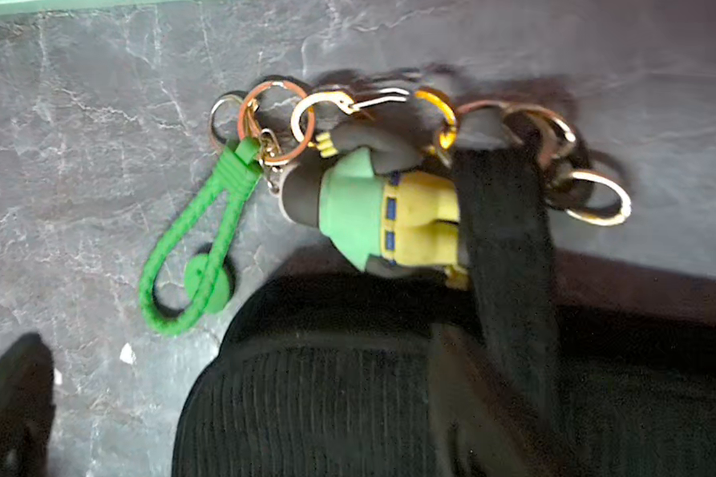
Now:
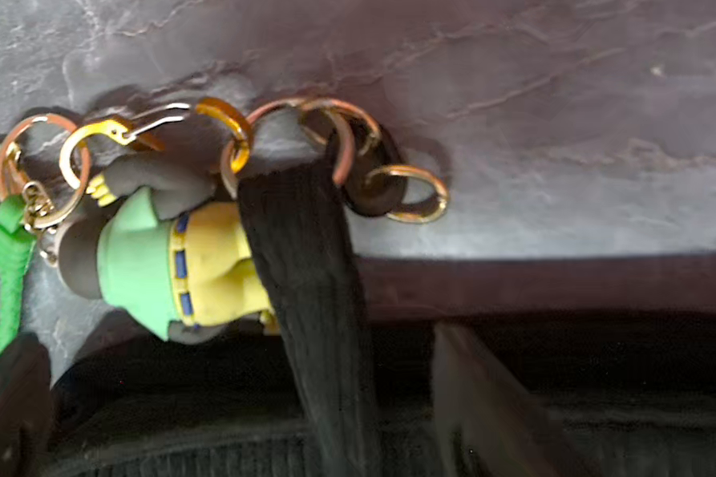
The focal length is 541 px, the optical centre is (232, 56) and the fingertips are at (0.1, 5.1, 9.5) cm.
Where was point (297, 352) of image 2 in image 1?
[485, 290]
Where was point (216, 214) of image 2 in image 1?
[423, 178]
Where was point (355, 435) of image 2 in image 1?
[540, 360]
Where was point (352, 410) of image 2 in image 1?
[538, 340]
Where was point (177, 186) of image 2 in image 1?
[394, 150]
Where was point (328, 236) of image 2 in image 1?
[531, 204]
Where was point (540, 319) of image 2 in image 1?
[706, 331]
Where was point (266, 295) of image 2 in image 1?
[458, 248]
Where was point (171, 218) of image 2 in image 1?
[386, 173]
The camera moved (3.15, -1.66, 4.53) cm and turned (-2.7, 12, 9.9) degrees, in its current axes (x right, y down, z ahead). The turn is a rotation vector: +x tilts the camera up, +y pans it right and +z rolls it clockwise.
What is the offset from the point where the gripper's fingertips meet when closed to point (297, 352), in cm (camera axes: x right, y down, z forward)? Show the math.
Match in image 1: (485, 290)
Lens distortion: small
With the camera's turn undone = (485, 290) rotated by (2.7, -12, -9.9) degrees = (385, 211)
Shift in y = 211 - 352 = -141 px
Pixels from centre = 211 - 56 = 155 px
Depth = (focal length * move down - pixels from centre * move ahead) / shift = (541 * (-1.66) - 155 * 4.53) / (-141) = (-898.06 - 702.15) / (-141) = -1600.21 / (-141) = 11.3 cm
Right of the camera ≈ 1.3 cm
Down from the camera ≈ 5.8 cm
From the fingertips = (right, down, depth) - fingertips = (1.3, 5.8, 11.3) - (0.1, 5.1, 9.5) = (1.2, 0.7, 1.8) cm
If I closed now, would that point be between the fingertips? maybe
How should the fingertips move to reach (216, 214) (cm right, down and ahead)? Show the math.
Match in image 1: (423, 178)
Lens distortion: small
With the camera's turn undone = (423, 178) rotated by (2.7, -12, -9.9) degrees = (317, 123)
Shift in x = 317 - 216 = 101 px
Pixels from centre = 317 - 232 = 85 px
Depth = (focal length * move right - pixels from centre * move ahead) / shift = (541 * 3.15 - 85 * 4.53) / 101 = (1704.15 - 385.05) / 101 = 1319.1 / 101 = 13.1 cm
Right of the camera ≈ -0.4 cm
Down from the camera ≈ 3.6 cm
From the fingertips = (right, down, depth) - fingertips = (-0.4, 3.6, 13.1) - (0.1, 5.1, 9.5) = (-0.5, -1.5, 3.6) cm
If I closed now, would that point be between the fingertips? no
